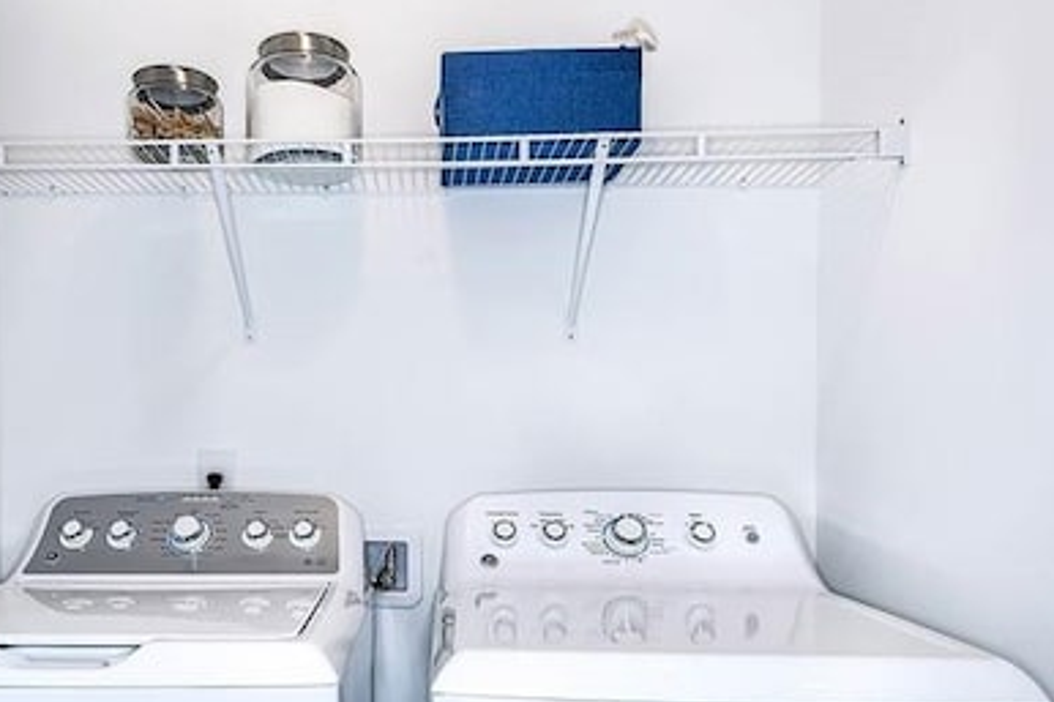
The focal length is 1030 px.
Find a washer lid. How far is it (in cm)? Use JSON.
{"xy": [110, 613], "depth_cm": 145.0}
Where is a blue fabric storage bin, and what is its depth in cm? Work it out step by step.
Location: (536, 107)
Edge pixels: (438, 121), (640, 91)
Span in pixels = sqrt((640 - 438)^2 + (121 - 91)^2) = 204 px
True span ≈ 32.1 cm
Depth = focal length * true span / span in pixels = 1030 * 32.1 / 204 = 162.1 cm
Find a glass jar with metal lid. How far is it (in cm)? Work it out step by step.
Location: (304, 99)
Edge pixels: (298, 34), (307, 159)
Span in pixels = sqrt((307 - 298)^2 + (159 - 34)^2) = 125 px
True span ≈ 19.7 cm
Depth = focal length * true span / span in pixels = 1030 * 19.7 / 125 = 162.3 cm
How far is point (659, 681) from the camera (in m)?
1.200
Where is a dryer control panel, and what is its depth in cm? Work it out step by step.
Location: (626, 539)
Edge pixels: (446, 536), (806, 550)
Span in pixels = sqrt((806 - 446)^2 + (550 - 536)^2) = 360 px
True span ≈ 61.4 cm
Depth = focal length * true span / span in pixels = 1030 * 61.4 / 360 = 175.7 cm
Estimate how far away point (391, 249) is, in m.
1.925
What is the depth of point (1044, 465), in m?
1.303
